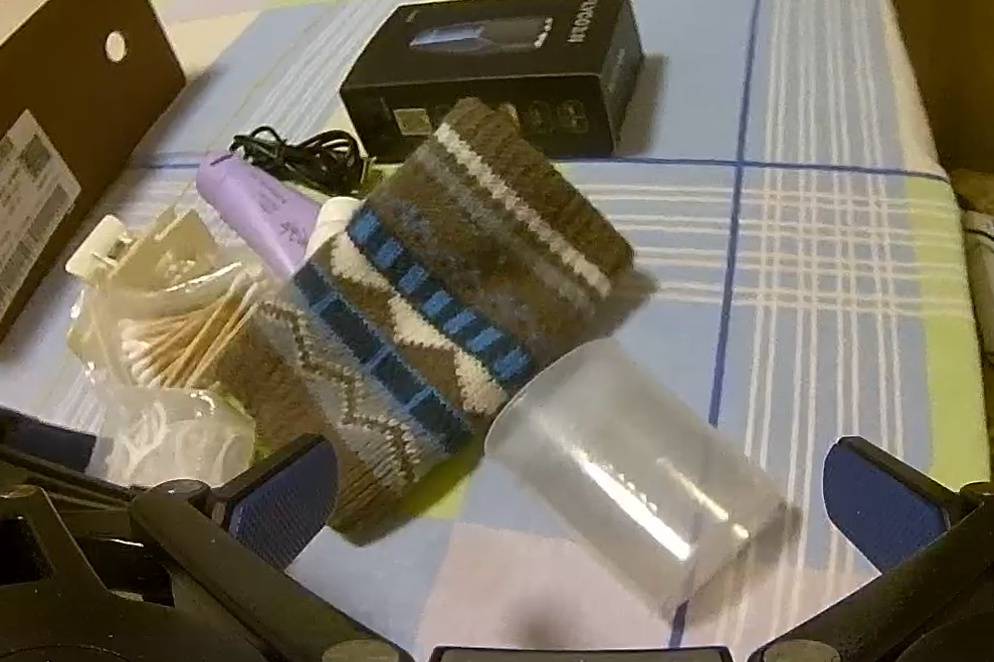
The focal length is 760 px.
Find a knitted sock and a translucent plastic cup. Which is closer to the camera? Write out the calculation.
Knitted sock: pixel (472, 267), depth ~ 25.6 cm
Translucent plastic cup: pixel (662, 494), depth ~ 19.8 cm
Comparison: 19.8 < 25.6
Closer: translucent plastic cup
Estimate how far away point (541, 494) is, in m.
0.231
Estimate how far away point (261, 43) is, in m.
0.481
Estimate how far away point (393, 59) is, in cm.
34.1
